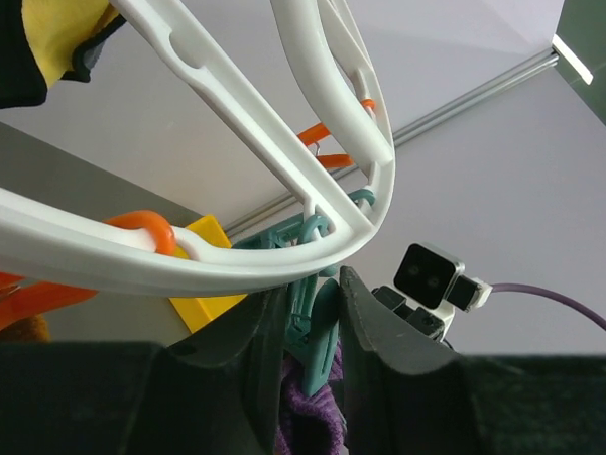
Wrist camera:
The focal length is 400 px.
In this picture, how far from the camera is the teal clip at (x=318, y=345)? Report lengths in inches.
Roughly 5.6 in.
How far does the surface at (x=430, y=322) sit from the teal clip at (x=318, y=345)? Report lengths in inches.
Roughly 6.1 in.
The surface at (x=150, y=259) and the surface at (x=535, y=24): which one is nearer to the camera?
The surface at (x=150, y=259).
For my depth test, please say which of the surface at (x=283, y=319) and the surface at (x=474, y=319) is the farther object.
The surface at (x=474, y=319).
